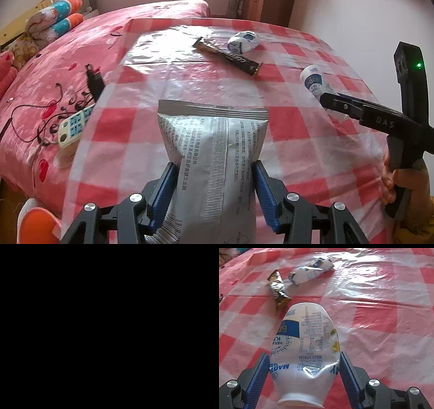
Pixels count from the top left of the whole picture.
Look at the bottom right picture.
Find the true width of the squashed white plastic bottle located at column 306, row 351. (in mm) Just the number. 58
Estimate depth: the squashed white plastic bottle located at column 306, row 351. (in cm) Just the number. 11.5
